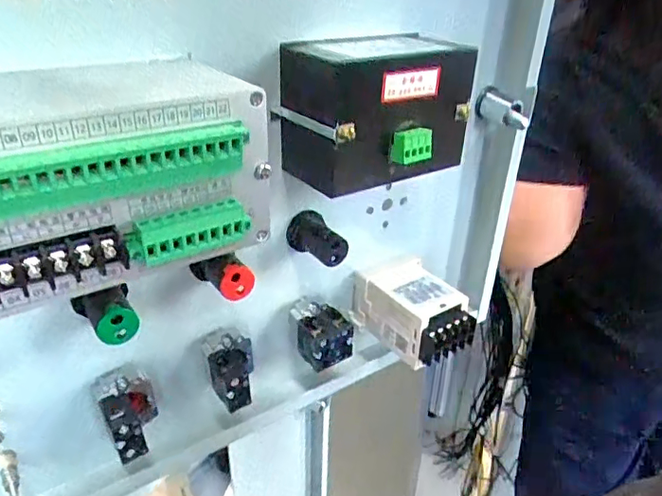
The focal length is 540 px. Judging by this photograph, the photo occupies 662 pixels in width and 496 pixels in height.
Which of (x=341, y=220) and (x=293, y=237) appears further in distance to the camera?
(x=341, y=220)

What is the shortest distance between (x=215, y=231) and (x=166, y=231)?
2.0 cm

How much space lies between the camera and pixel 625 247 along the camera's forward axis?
803 mm

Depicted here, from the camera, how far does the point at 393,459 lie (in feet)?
4.481

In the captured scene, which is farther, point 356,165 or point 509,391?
point 509,391

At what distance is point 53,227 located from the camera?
0.186 m

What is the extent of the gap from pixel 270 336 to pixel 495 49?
25.2 cm

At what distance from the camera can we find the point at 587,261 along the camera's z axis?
0.829 m

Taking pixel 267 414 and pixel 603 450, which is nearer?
pixel 267 414

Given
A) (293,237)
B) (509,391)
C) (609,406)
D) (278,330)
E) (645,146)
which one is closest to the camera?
(293,237)

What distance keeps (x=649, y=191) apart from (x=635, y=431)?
476mm

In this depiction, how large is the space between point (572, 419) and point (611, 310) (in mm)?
258

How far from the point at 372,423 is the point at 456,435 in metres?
0.204

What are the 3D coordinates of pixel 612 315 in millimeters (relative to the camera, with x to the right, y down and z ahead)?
(461, 111, 882)

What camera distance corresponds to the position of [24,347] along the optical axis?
281 mm

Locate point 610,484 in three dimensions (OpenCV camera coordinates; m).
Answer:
(0.526, 0.445, 1.013)

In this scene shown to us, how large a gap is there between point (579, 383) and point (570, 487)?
0.765 feet

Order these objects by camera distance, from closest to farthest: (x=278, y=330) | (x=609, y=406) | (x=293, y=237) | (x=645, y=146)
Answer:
(x=293, y=237), (x=278, y=330), (x=645, y=146), (x=609, y=406)

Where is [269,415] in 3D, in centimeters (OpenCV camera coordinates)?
(-4.3, 11.7, 37.7)

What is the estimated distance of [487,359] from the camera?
116.8 centimetres

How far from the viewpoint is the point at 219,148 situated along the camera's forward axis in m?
0.198

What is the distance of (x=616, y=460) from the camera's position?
1011mm

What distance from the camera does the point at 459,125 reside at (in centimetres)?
32.7
